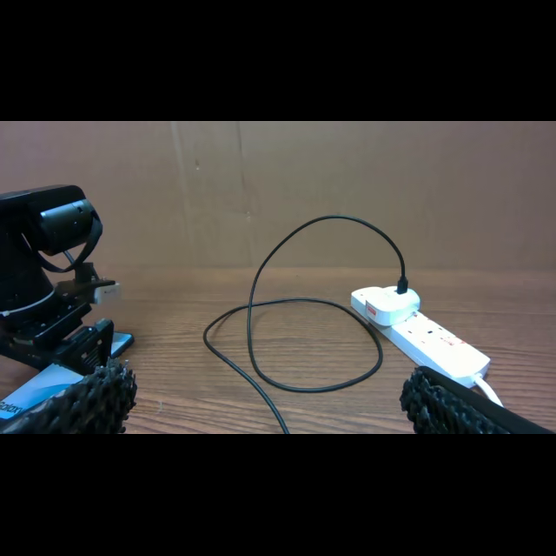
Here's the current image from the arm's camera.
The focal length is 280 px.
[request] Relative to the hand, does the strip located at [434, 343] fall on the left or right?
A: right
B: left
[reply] A
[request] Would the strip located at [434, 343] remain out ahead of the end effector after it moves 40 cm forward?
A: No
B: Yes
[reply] A
